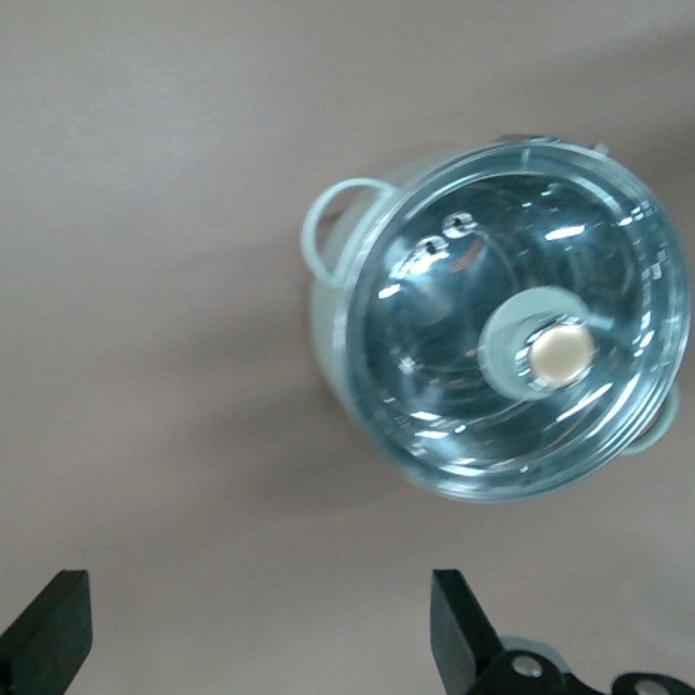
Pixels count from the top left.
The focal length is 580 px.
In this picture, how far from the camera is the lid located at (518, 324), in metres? Roughly 0.336 m
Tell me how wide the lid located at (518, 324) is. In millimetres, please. Roughly 238 mm
